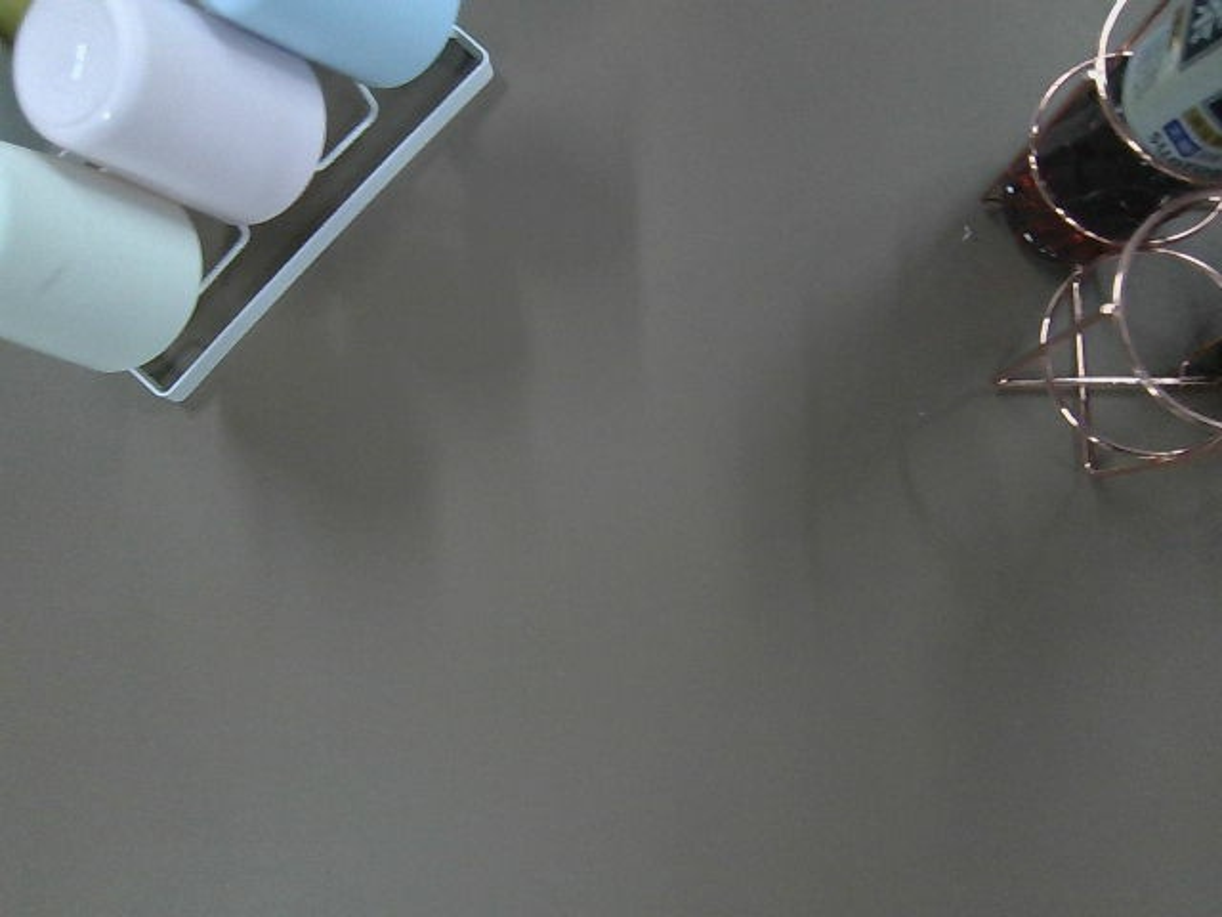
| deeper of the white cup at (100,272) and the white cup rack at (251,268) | the white cup rack |
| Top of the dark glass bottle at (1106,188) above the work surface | 10.0 cm |
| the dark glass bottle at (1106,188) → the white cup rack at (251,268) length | 38.0 cm |
